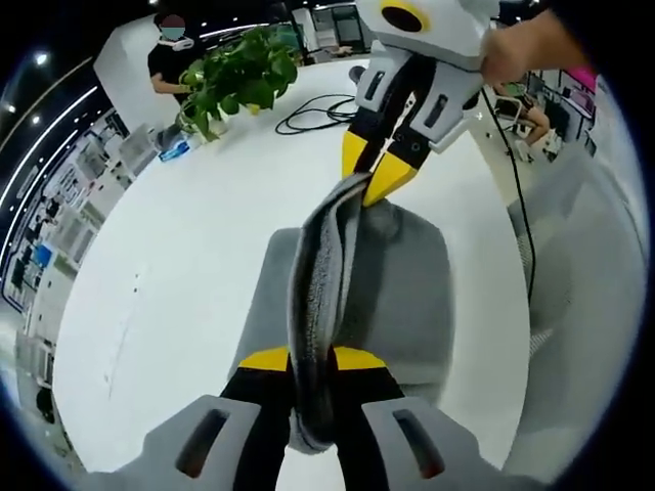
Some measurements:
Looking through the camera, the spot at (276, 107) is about 24.3 in away.
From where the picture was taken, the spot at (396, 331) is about 5.5 in away.
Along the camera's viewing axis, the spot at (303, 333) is 4.3 in out.
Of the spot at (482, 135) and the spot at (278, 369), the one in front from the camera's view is the spot at (278, 369).
